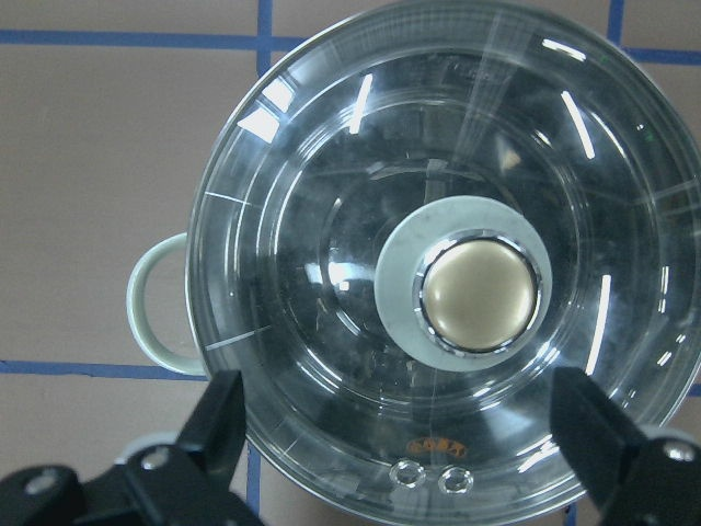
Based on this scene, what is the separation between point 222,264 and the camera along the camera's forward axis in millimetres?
220

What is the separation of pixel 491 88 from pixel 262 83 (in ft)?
0.309

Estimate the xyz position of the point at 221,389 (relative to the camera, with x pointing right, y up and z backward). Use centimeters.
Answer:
(-3.3, -3.1, -12.8)

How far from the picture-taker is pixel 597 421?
114mm

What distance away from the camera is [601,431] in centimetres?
11.2

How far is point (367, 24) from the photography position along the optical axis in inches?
7.62

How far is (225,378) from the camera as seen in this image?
0.134 metres

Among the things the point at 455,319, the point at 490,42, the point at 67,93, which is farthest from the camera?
the point at 67,93

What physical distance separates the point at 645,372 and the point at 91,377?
335 millimetres

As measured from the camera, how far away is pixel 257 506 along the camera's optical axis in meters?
0.351

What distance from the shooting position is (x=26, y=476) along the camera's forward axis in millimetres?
91

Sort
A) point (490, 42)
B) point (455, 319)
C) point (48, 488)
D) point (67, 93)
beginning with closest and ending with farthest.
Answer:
point (48, 488) < point (455, 319) < point (490, 42) < point (67, 93)

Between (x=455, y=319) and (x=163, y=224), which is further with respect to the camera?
(x=163, y=224)

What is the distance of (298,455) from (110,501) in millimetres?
136

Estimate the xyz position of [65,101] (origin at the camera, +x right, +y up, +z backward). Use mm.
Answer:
(-195, 111, -344)

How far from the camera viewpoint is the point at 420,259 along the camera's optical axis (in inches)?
5.47

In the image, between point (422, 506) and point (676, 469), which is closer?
point (676, 469)

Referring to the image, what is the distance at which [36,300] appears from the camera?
34.8 cm

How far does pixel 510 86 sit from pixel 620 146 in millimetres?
52

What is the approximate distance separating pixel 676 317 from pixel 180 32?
0.341m

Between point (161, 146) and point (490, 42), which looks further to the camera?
point (161, 146)

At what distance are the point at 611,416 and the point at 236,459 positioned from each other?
8.9 centimetres

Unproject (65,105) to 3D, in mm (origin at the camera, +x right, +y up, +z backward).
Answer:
(-195, 108, -344)
